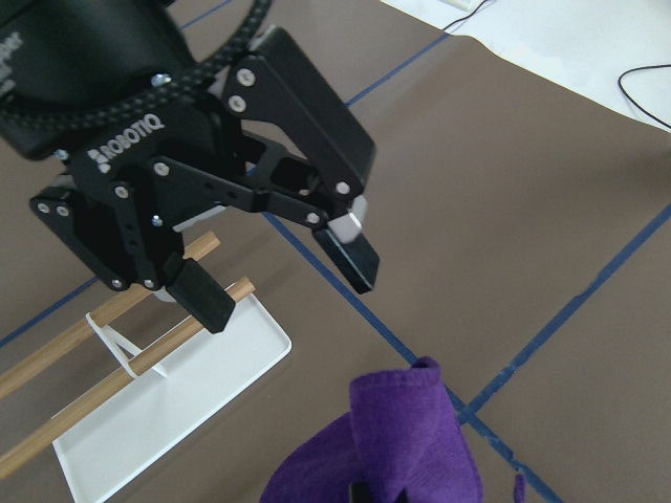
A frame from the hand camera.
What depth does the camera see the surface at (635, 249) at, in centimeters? 49.2 cm
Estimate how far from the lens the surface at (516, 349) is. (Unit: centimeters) 45.8 cm
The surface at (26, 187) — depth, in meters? 0.723 m
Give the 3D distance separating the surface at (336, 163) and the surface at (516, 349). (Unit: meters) 0.347 m
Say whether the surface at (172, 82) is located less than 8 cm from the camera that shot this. no
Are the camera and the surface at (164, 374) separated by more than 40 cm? yes
